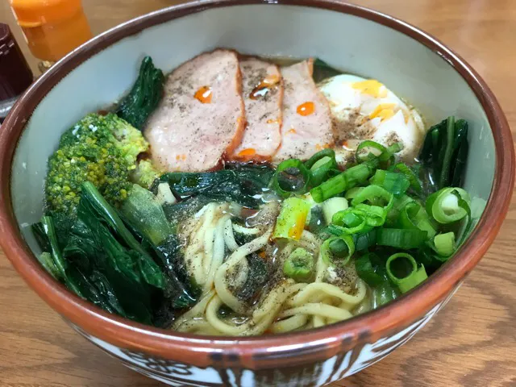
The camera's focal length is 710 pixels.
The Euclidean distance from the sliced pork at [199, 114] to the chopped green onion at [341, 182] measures 7.4 centimeters.
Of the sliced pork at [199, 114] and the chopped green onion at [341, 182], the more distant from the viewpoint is the sliced pork.
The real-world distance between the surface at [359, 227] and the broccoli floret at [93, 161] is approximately 10.1 centimeters.
